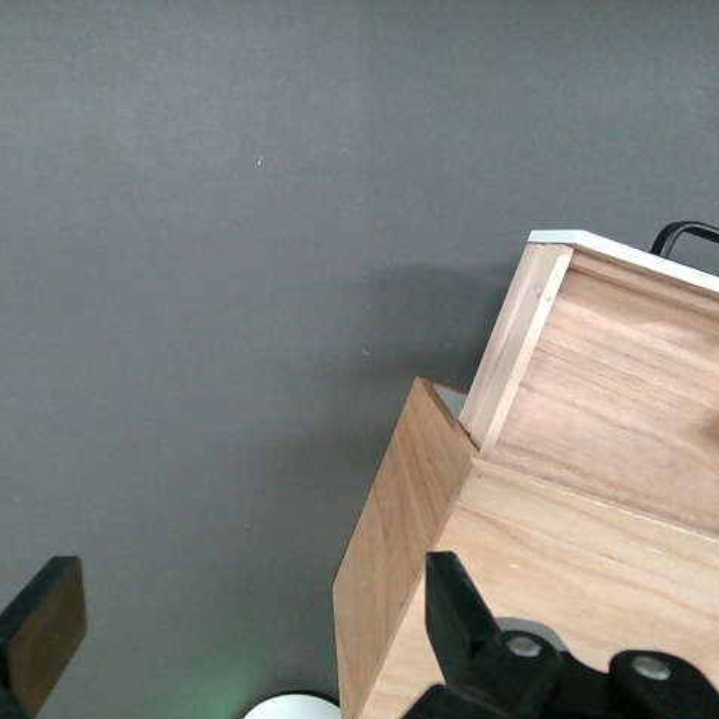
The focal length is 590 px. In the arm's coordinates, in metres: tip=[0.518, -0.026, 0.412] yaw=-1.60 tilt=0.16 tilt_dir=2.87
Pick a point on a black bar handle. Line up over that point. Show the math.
Black bar handle: pixel (706, 231)
Spot straight below the gripper: (299, 331)
Gap right in the image ≈ 0.289 m
Gap up in the image ≈ 0.089 m
Image right, in the arm's axes = (cos(yaw), sin(yaw)) = (cos(-1.60), sin(-1.60)) = (-0.029, -1.000)
Image up, in the arm's axes = (-sin(yaw), cos(yaw)) = (1.000, -0.029)
Move = gap right · image right + gap up · image up = 0.289 · (-0.029, -1.000) + 0.089 · (1.000, -0.029) = (0.081, -0.292) m
Target = tip + move = (0.518, -0.026) + (0.081, -0.292) = (0.599, -0.318) m
Distance to move = √(0.081² + (-0.292)²) = 0.303 m
Already lined up (within 0.02 m)? 0.303 ≥ 0.02, so no
